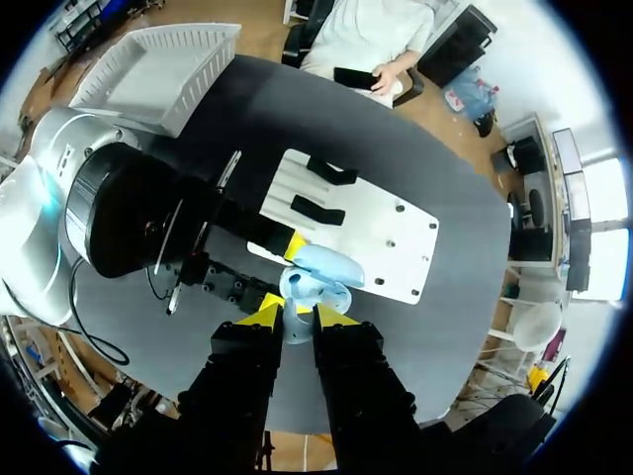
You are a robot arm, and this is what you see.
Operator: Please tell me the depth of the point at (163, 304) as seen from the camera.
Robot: 25.0 cm.
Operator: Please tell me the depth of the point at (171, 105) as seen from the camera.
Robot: 20.0 cm.
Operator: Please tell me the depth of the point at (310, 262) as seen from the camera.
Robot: 12.4 cm.
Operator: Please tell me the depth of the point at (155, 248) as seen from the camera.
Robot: 10.6 cm.
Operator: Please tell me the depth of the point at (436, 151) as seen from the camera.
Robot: 35.5 cm.
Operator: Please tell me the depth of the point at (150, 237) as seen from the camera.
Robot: 9.4 cm.
